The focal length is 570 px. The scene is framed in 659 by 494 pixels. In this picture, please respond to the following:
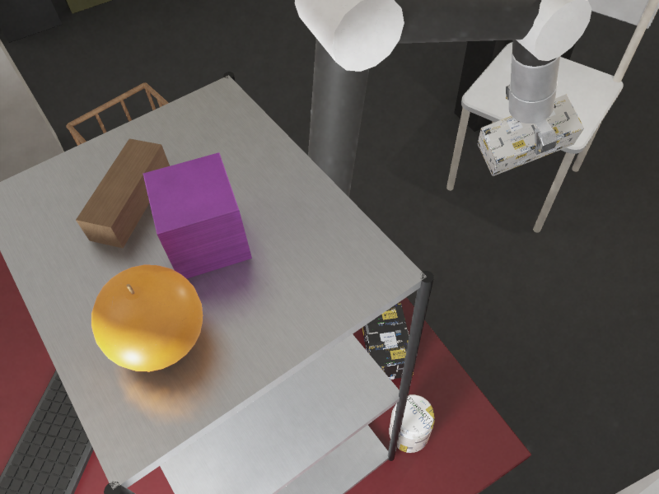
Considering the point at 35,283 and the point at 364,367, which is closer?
the point at 35,283

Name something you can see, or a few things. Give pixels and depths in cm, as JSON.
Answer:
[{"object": "box", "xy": [519, 137], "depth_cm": 103.3}, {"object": "jar", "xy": [414, 424], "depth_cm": 88.2}]

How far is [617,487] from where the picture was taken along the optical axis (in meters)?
1.668

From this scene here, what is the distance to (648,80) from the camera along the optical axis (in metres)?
2.672

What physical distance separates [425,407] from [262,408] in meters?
0.305

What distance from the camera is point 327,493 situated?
2.999 feet

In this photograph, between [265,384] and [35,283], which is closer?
[265,384]

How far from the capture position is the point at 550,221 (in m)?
2.225

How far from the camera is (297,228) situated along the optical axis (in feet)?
1.690

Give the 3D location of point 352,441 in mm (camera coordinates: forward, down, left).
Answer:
(959, 328, -38)

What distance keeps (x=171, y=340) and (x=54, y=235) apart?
0.658ft

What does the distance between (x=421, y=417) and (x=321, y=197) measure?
495 mm

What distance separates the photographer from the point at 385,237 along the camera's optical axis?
1.660 ft

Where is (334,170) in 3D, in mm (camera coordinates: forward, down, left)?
(828, -112, -8)

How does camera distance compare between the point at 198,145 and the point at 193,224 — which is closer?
the point at 193,224

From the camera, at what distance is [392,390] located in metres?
0.716

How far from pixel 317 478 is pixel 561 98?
0.792 metres

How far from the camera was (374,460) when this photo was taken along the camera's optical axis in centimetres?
94.0
